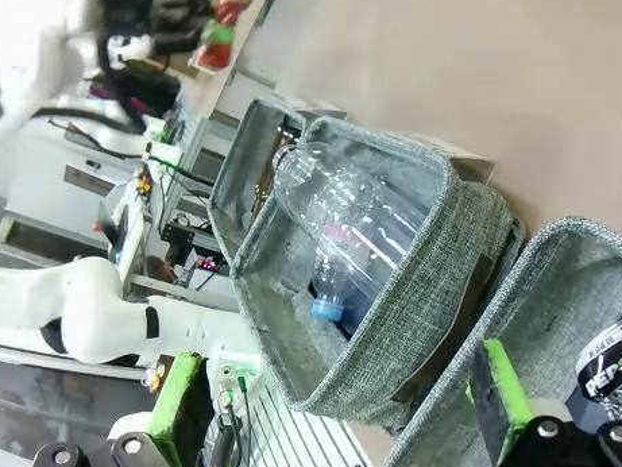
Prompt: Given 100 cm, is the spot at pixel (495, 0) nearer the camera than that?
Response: Yes

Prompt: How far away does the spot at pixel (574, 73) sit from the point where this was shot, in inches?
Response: Roughly 14.0 in

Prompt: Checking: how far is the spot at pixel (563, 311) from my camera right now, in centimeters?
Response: Roughly 29.0 cm

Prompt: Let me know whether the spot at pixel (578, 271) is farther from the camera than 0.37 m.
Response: No

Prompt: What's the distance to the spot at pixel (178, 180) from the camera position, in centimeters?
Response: Roughly 217.3 cm

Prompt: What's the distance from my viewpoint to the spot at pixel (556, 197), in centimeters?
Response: Roughly 34.6 cm

